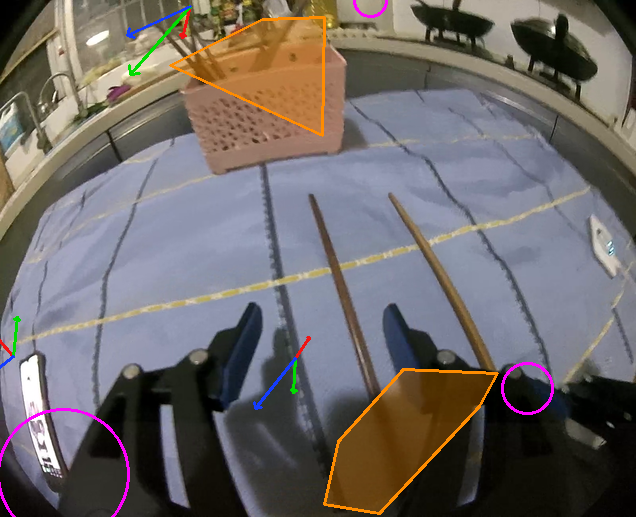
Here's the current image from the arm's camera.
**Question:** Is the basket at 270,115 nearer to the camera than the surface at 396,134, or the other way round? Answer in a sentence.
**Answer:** In the depth comparison of the surface at 396,134 and the basket at 270,115, the closer one is the basket at 270,115.

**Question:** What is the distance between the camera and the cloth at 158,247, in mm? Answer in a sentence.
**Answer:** Measured from the camera, the cloth at 158,247 is 184mm away.

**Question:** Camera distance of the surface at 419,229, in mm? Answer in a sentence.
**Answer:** From the lens, the surface at 419,229 is about 184mm away.

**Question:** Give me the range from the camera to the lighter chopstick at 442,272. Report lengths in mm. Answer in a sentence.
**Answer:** In this image, the depth of the lighter chopstick at 442,272 is roughly 160mm.

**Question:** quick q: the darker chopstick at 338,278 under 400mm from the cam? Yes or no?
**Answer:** Yes.

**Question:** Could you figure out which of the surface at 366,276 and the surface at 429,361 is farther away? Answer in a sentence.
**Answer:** Between the surface at 366,276 and the surface at 429,361, the one lying at greater depth is the surface at 366,276.

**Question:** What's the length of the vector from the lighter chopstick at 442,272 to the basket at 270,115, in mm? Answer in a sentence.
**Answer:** Measured point to point, the lighter chopstick at 442,272 and the basket at 270,115 are 208mm apart.

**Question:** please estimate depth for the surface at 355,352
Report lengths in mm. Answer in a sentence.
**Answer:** The distance between the lens and the surface at 355,352 is 134mm.

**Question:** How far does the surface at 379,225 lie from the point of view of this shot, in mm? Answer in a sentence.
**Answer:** Judging by eye, the surface at 379,225 is 189mm from the camera.

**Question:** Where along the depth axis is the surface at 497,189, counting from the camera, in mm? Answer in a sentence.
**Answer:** Seen from the camera, the surface at 497,189 lies at a depth of 214mm.

